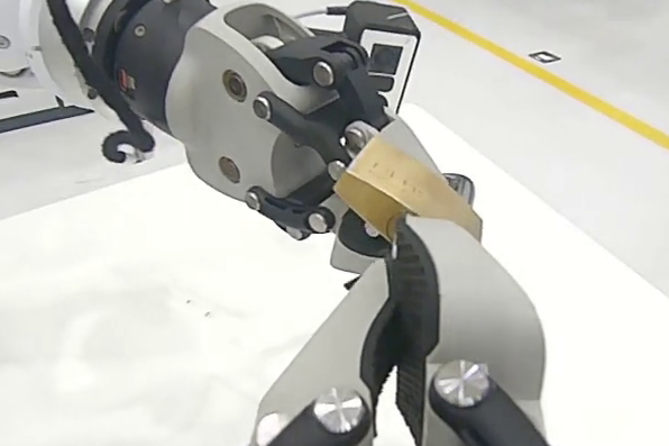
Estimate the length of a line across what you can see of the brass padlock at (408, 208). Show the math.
Actual span: about 3.0 cm
Edge pixels: (385, 238), (438, 172)
Span in the image = sqrt((438 - 385)^2 + (238 - 172)^2) = 85 px
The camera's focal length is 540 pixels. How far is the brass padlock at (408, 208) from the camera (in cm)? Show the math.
Distance from the camera = focal length * actual span / span in the image = 540 * 3.0 / 85 = 19.1 cm
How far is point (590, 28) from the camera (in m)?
2.853
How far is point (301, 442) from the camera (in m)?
0.083
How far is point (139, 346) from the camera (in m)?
0.420
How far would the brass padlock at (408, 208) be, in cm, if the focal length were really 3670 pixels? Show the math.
Distance from the camera = focal length * actual span / span in the image = 3670 * 3.0 / 85 = 129.5 cm
